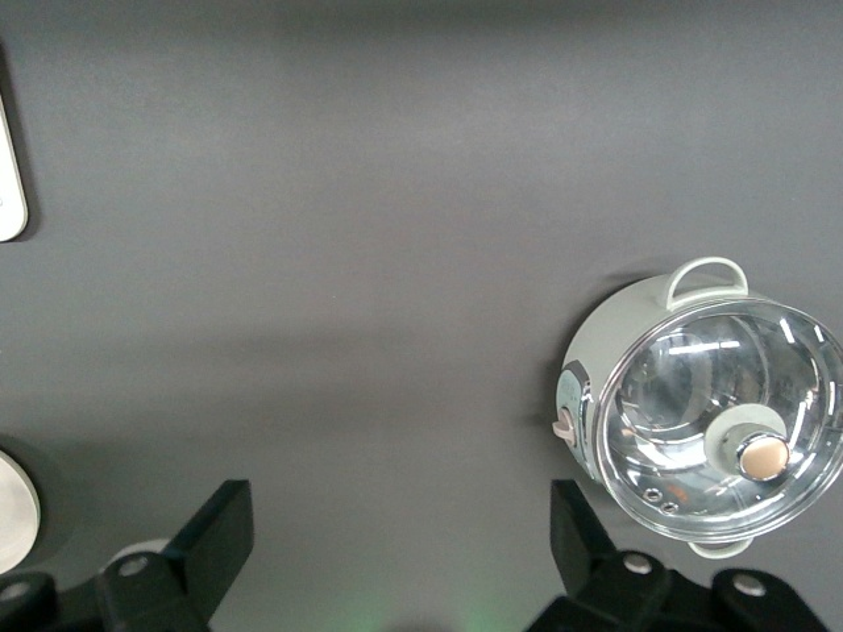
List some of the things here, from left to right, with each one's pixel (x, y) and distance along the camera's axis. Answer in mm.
white plastic object: [13, 208]; 535 mm
white plastic object: [672, 302]; 452 mm
white electric cooking pot: [707, 407]; 545 mm
white plastic object: [733, 549]; 553 mm

